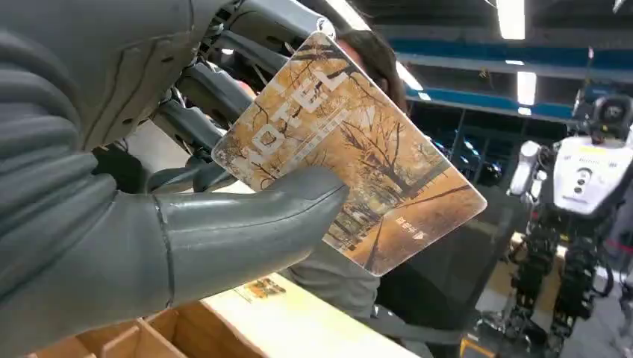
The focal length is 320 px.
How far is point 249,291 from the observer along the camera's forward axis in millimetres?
529

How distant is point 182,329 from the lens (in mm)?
218
